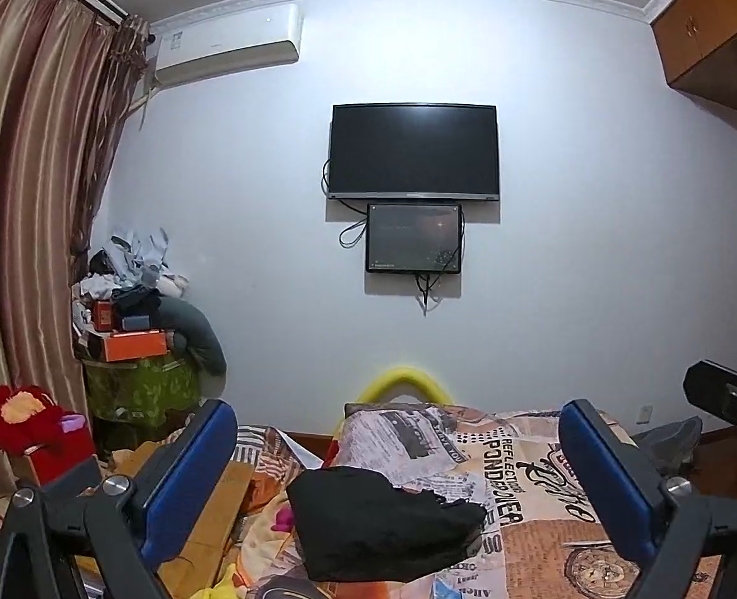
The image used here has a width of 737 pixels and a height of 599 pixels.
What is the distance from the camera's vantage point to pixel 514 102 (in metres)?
1.508

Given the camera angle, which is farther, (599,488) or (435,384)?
(435,384)

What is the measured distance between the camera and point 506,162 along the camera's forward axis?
5.047 ft

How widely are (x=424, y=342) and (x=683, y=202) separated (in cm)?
151.4

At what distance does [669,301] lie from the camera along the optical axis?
148.3cm

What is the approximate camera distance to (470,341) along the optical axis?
1622 mm

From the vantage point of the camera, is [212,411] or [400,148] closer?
[212,411]

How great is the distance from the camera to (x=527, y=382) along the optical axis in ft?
5.269

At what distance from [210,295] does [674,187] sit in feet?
7.746

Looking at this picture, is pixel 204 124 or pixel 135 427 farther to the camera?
pixel 204 124

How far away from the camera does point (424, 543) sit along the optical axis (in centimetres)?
46.2

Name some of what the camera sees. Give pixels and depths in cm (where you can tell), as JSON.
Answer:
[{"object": "TV", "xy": [414, 151], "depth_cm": 152.8}, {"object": "red plush toy", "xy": [19, 417]}, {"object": "piled-up green stand", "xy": [139, 367], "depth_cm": 132.5}, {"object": "black garment", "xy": [391, 524], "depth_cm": 47.7}, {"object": "brown cardboard sheet", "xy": [214, 493]}]

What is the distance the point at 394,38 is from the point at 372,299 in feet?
4.099

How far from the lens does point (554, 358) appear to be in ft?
5.191

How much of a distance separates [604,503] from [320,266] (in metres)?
1.629

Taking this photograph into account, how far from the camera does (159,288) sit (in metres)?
1.538

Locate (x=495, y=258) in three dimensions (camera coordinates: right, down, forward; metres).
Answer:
(0.538, -0.174, 1.580)

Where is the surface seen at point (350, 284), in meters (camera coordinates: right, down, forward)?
(-0.077, -0.065, 1.663)
